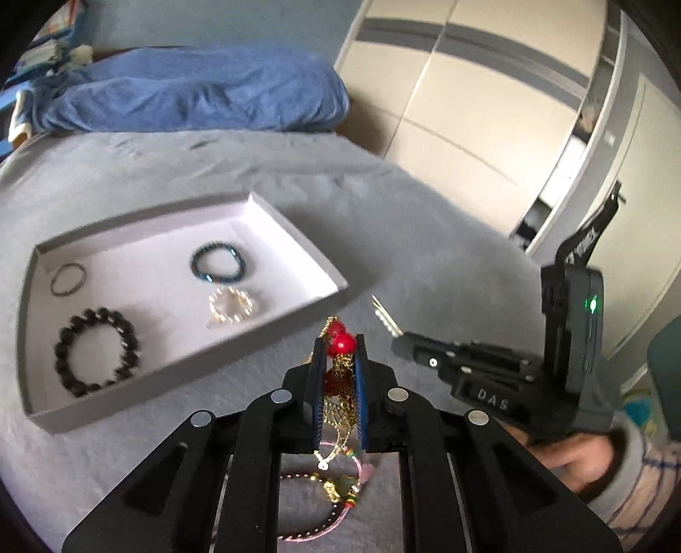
The camera's distance to the surface at (x=315, y=483) comes out to 13 centimeters.
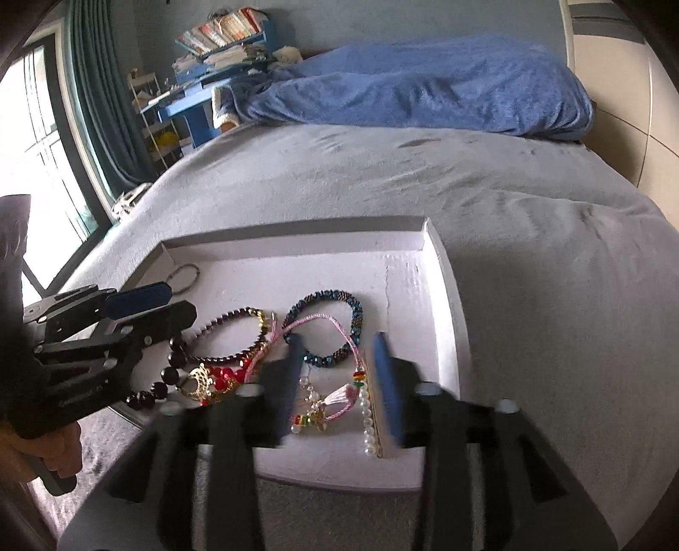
The camera's distance to the surface at (x=439, y=376) comes out to 14 centimeters.
